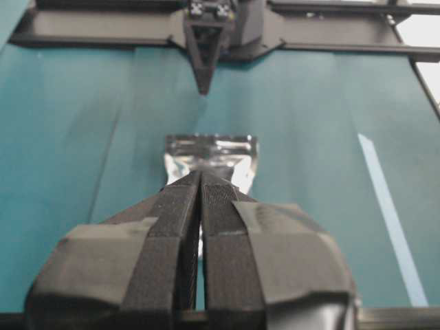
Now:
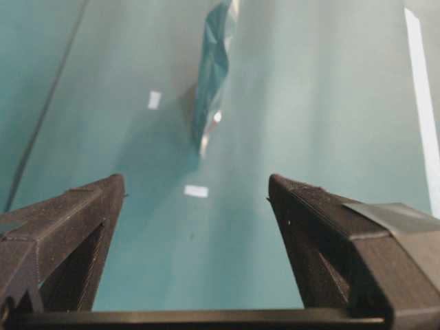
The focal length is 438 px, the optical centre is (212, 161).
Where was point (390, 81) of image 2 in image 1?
[356, 196]
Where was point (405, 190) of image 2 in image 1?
[385, 289]
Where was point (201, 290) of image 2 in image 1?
out of view
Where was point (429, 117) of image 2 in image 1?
[395, 221]
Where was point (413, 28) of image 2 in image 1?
[369, 148]
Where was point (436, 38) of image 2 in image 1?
[390, 153]
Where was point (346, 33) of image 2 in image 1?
[313, 163]
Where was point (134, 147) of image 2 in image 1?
hidden
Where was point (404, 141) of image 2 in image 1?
[377, 246]
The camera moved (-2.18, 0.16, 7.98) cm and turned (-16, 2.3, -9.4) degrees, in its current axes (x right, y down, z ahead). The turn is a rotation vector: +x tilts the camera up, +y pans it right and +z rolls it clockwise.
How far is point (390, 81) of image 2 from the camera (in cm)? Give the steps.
Match in image 1: (356, 196)
Lens distortion: small
Corrected for the turn = (356, 196) rotated by (16, -2.3, 9.4) degrees = (340, 95)
Parallax in x = 340 - 390 = -50 px
Pixels from centre = 340 - 212 = 128 px
Depth = (focal length · move right - pixels from centre · move ahead) / parallax = (438 · (-2.18) - 128 · 7.98) / (-50) = (-954.84 - 1021.44) / (-50) = -1976.28 / (-50) = 39.5 cm
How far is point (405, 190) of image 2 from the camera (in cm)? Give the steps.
Match in image 1: (385, 289)
Lens distortion: small
Corrected for the turn = (385, 289) rotated by (16, -2.3, 9.4) degrees = (345, 186)
Parallax in x = 345 - 405 = -60 px
Pixels from centre = 345 - 212 = 133 px
Depth = (focal length · move right - pixels from centre · move ahead) / parallax = (438 · (-2.18) - 133 · 7.98) / (-60) = (-954.84 - 1061.34) / (-60) = -2016.18 / (-60) = 33.6 cm
